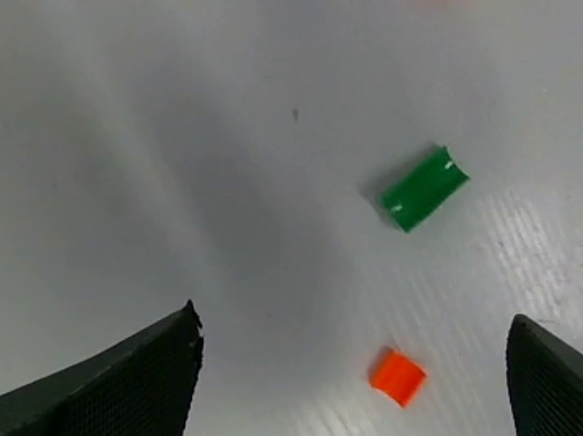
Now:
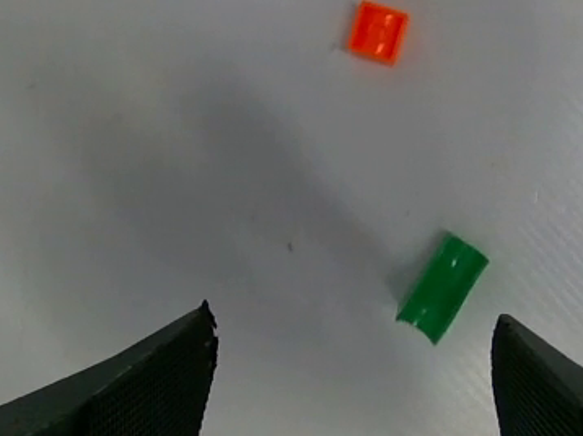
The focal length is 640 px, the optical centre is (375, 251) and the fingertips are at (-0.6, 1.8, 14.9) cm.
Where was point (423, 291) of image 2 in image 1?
[401, 191]
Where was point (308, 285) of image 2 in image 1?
[299, 156]
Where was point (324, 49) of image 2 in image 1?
out of view
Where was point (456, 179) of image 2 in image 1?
[459, 104]
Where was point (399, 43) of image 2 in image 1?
out of view
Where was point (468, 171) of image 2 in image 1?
[471, 101]
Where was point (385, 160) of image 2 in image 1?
[405, 67]
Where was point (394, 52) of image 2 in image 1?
out of view
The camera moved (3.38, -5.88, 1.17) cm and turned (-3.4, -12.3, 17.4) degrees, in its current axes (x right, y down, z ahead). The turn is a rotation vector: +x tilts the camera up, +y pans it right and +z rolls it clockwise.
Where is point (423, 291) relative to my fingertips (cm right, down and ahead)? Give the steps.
Match in image 1: (401, 191)
Lens distortion: small
Without the rotation = (401, 191) rotated by (3.4, 12.3, -17.4) degrees = (515, 124)
Parallax in y = 124 - 291 = -167 px
Pixels from centre = 124 - 251 = -127 px
Depth = (focal length * move down - pixels from centre * move ahead) / parallax = (640 * (-5.88) - (-127) * 1.17) / (-167) = (-3763.2 - (-148.59)) / (-167) = -3614.61 / (-167) = 21.6 cm
Right of the camera = (x - centre x) * depth / focal length = (423 - 375) * 21.6 / 640 = 1.6 cm
Down from the camera = (y - centre y) * depth / focal length = (291 - 251) * 21.6 / 640 = 1.4 cm
Offset = (right, down, depth) - fingertips = (1.6, 1.4, 21.6) - (-0.6, 1.8, 14.9) = (2.2, -0.4, 6.7) cm
Between the fingers? no
